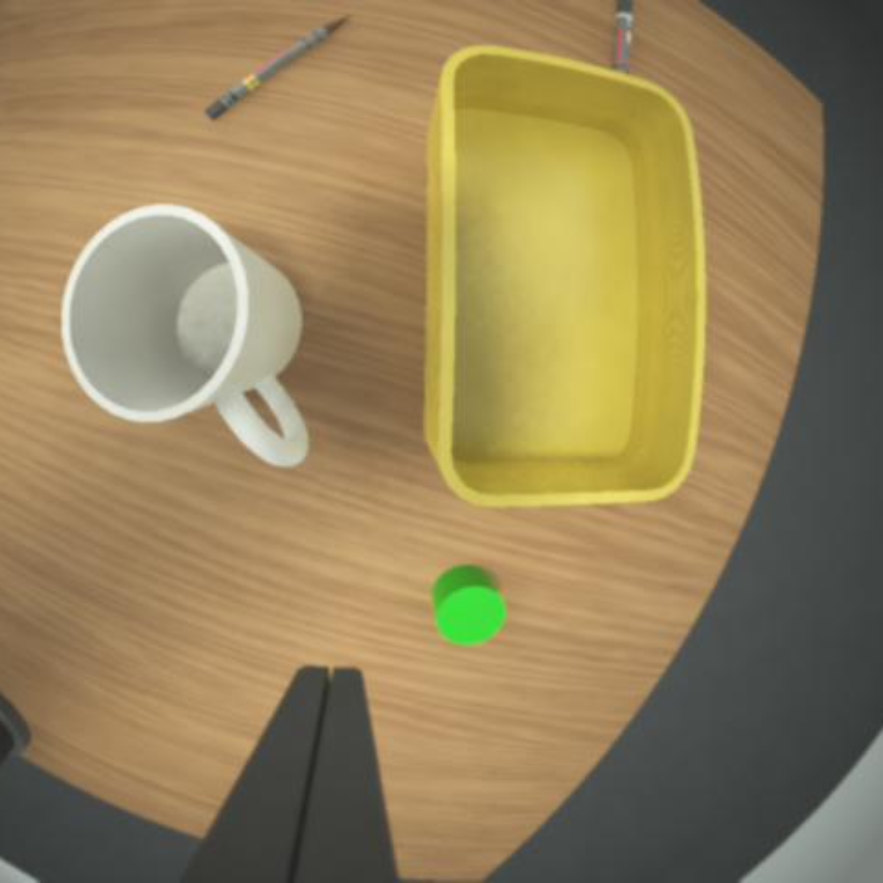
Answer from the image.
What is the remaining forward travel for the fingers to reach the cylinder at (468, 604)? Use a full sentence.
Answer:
For the fingertips to be even with the cylinder at (468, 604), the arm must advance 0.140 metres.
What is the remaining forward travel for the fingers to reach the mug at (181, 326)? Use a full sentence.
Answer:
For the fingertips to be even with the mug at (181, 326), the arm must advance 0.157 metres.
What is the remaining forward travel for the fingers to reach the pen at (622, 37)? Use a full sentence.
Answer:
For the fingertips to be even with the pen at (622, 37), the arm must advance 0.158 metres.
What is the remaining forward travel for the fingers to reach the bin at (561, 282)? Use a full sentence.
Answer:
For the fingertips to be even with the bin at (561, 282), the arm must advance 0.163 metres.
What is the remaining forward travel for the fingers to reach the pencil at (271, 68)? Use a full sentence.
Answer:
For the fingertips to be even with the pencil at (271, 68), the arm must advance 0.156 metres.
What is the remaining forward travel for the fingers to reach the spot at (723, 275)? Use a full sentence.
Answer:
For the fingertips to be even with the spot at (723, 275), the arm must advance 0.169 metres.
